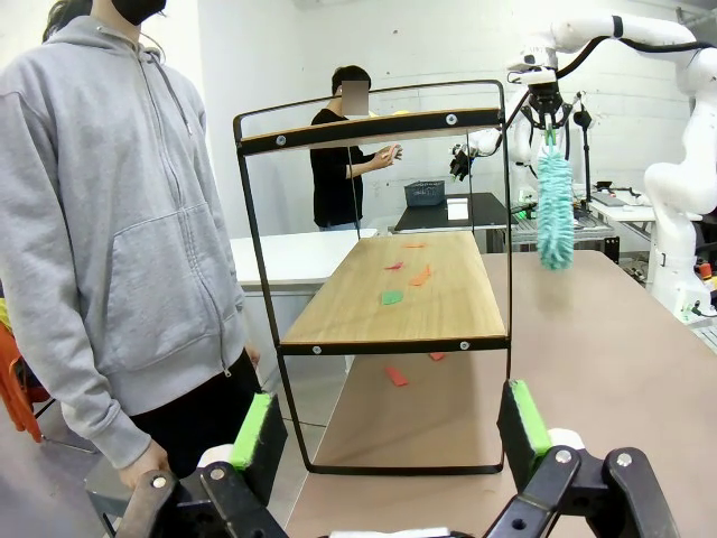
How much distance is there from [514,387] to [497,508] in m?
0.27

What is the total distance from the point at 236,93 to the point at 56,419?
2.12 meters

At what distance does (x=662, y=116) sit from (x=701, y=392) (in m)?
3.67

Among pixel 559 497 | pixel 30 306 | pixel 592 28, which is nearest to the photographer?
pixel 559 497

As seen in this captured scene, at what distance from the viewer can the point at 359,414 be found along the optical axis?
19.55 inches

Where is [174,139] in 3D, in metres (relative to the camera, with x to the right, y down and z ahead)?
(-0.276, -0.215, 0.508)

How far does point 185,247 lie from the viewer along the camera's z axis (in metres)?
0.53

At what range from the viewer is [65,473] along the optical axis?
1.37m

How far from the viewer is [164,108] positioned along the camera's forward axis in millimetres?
489

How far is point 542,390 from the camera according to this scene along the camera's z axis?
0.48m

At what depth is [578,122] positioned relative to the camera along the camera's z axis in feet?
6.42

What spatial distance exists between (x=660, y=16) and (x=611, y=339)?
396.3 centimetres

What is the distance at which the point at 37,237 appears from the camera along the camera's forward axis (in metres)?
0.32

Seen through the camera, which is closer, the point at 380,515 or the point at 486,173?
the point at 380,515

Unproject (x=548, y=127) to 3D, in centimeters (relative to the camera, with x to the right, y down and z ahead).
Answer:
(40.1, -35.9, 78.5)

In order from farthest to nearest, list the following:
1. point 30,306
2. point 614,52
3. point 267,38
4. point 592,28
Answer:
point 614,52, point 267,38, point 592,28, point 30,306

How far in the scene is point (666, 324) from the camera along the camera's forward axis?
1.888 ft

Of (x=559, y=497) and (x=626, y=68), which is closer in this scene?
(x=559, y=497)

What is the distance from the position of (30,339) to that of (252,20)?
2.51m

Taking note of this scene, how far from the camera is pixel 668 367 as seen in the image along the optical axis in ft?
1.53

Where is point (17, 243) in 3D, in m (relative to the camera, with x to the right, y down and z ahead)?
(-0.358, -0.047, 0.302)

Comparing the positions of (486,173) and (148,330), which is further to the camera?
(486,173)

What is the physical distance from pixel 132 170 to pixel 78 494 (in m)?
1.63
